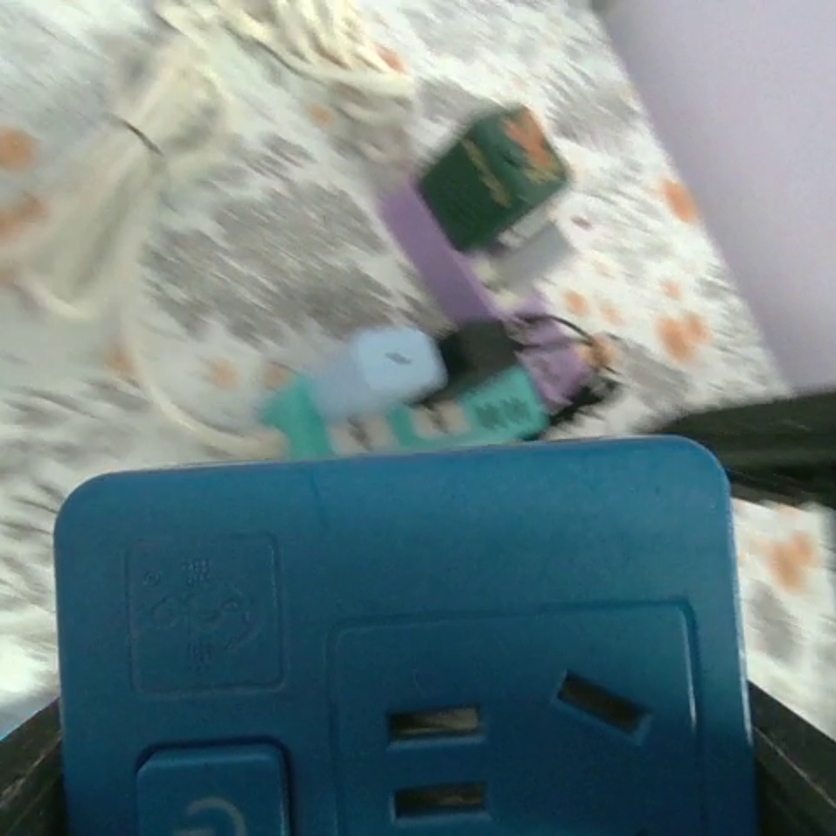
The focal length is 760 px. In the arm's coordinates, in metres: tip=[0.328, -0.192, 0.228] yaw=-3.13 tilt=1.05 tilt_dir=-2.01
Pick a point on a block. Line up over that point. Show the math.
Block: at (408, 629)
Spot straight below the gripper: (414, 688)
Gap right in the image ≈ -0.023 m
Gap up in the image ≈ 0.000 m
Image right, in the arm's axes = (cos(yaw), sin(yaw)) = (cos(-3.13), sin(-3.13)) = (-1.000, -0.012)
Image up, in the arm's axes = (-sin(yaw), cos(yaw)) = (0.012, -1.000)
Move = gap right × image right + gap up × image up = -0.023 × (-1.000, -0.012) + 0.000 × (0.012, -1.000) = (0.023, 0.000) m
Goal = tip + move = (0.328, -0.192) + (0.023, 0.000) = (0.351, -0.192) m
Distance to move = √(0.023² + 0.000²) = 0.023 m
Lined up before moving (within 0.02 m)? 0.023 ≥ 0.02, so no
